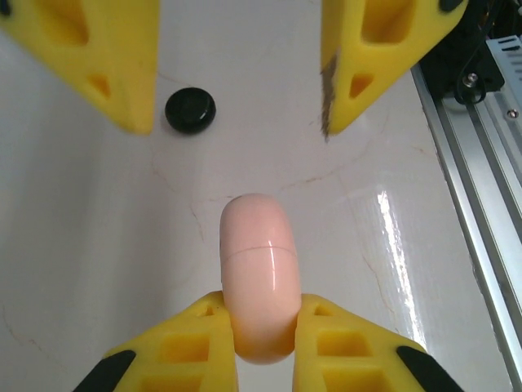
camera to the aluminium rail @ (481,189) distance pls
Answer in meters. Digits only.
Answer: 0.279
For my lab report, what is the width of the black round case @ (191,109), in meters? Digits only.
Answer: 0.048
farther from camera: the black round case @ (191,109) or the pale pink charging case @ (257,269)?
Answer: black round case
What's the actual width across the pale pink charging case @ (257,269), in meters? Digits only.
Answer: 0.019
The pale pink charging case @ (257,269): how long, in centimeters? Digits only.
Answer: 4.4
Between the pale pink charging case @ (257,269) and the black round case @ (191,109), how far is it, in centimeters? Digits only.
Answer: 26.0
